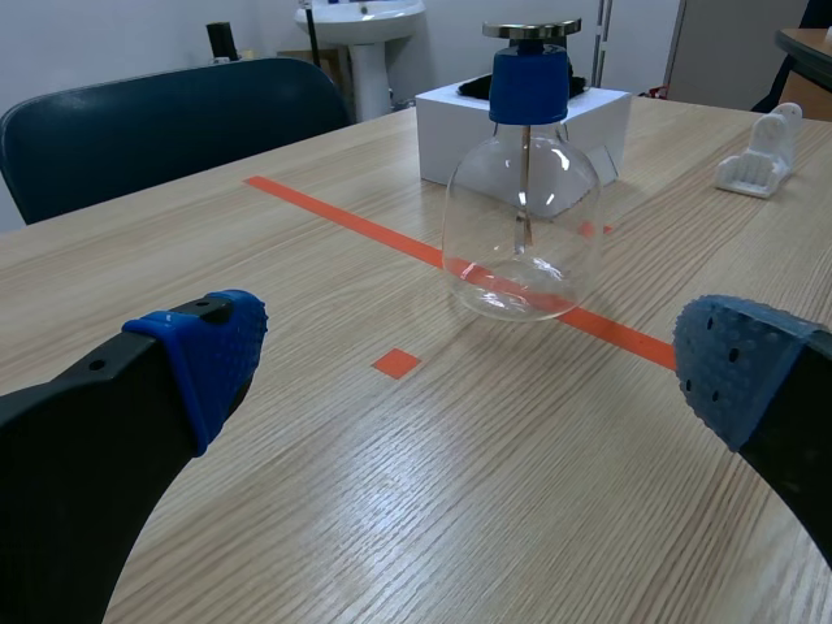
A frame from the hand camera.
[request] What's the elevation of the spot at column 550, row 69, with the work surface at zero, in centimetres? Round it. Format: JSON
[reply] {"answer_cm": 14}
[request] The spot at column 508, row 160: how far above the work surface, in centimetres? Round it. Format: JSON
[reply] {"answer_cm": 9}
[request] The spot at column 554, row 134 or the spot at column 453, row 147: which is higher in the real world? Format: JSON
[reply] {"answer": "spot at column 554, row 134"}
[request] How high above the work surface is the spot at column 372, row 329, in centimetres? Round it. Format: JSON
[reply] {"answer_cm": 0}
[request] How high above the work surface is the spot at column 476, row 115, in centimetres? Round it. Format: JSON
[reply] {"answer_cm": 7}
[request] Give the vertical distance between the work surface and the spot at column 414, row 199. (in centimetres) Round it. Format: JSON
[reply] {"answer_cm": 0}
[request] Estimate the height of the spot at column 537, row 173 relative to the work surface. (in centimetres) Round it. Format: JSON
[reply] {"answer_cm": 9}
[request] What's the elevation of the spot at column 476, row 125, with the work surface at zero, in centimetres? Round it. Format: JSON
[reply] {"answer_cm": 6}
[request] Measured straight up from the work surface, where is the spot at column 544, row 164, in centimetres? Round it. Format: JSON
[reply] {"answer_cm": 9}
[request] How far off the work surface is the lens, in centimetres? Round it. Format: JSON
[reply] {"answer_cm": 18}
